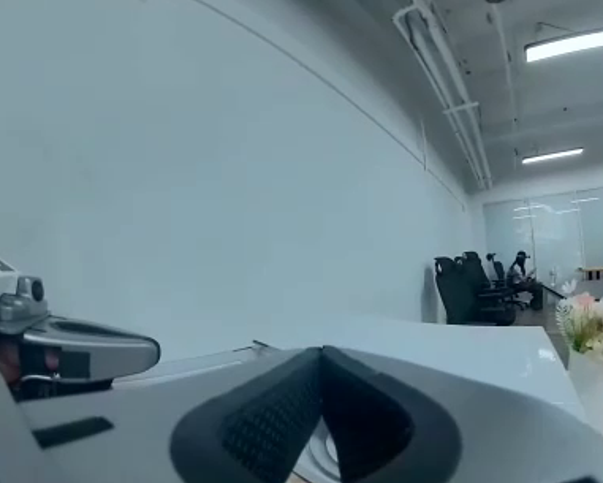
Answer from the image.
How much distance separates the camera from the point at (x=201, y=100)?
About 69 cm.
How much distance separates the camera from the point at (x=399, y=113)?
About 190 cm.
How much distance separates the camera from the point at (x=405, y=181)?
About 183 cm.
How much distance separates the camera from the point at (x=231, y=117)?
About 76 cm.
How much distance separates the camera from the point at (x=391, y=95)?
About 184 cm.
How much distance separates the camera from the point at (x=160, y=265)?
About 59 cm.
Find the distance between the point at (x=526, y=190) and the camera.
About 367 cm.
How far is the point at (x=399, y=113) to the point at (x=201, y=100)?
About 186 cm.
